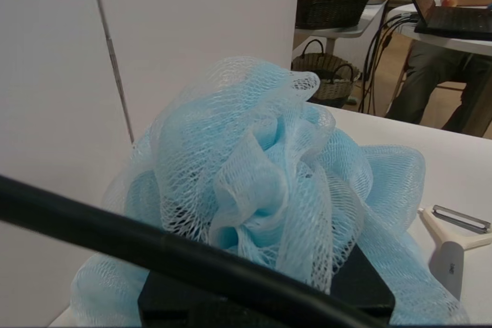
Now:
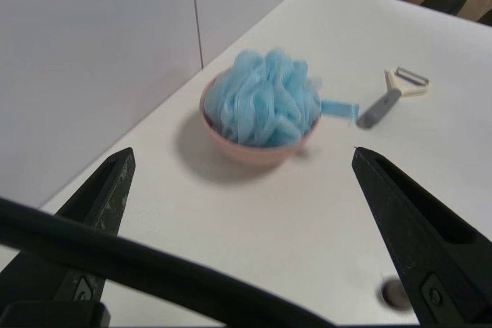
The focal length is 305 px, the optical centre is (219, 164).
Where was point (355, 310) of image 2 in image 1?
out of view
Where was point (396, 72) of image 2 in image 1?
[435, 212]
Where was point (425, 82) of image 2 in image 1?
[484, 226]
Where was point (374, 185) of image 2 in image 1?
on the gripper
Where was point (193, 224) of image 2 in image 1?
out of view
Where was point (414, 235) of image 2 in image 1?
on the gripper
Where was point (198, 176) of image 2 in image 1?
out of view
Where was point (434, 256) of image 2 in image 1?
on the gripper
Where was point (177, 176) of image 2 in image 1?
out of view
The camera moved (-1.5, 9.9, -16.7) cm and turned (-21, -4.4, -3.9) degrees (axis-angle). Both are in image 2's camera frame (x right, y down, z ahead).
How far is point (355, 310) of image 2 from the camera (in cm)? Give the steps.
Match in image 1: out of view, so can't triangulate
Depth by eye ≈ 31.1 cm
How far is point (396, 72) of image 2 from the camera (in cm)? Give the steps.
Match in image 1: (435, 212)
Lens distortion: small
With the camera's turn undone = (435, 212) rotated by (21, 4.4, 3.9) degrees = (472, 115)
Shift in x = 472 - 396 = 76 px
Pixels from centre = 472 - 219 = 253 px
Depth = (focal length × move right - pixels from centre × move ahead) / shift = (305 × (-1.5) - 253 × (-16.7)) / 76 = (-457.5 - (-4225.1)) / 76 = 3767.6 / 76 = 49.6 cm
